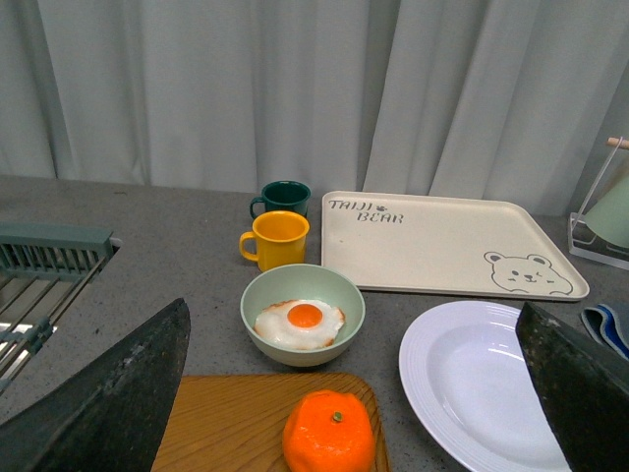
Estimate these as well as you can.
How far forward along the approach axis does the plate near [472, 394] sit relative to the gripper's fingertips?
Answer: 0.19 m
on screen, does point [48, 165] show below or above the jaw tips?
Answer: Above
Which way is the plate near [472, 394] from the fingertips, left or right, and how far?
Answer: Right by 0.15 m
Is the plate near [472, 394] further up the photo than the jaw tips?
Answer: No
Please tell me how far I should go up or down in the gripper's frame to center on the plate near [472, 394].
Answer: Down by 0.27 m
